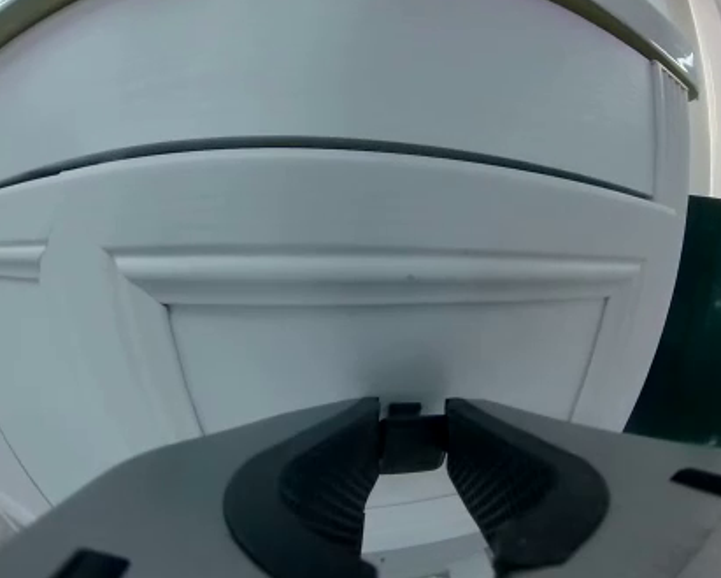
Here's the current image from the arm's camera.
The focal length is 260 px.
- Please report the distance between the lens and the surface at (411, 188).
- 8.5 centimeters
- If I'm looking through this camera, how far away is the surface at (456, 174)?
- 8.5 centimeters
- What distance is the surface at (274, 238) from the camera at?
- 8.7 centimeters
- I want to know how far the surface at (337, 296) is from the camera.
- 9.7 centimeters
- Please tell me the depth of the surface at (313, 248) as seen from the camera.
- 8.9 centimeters
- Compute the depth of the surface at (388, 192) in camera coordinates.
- 8.5 centimeters
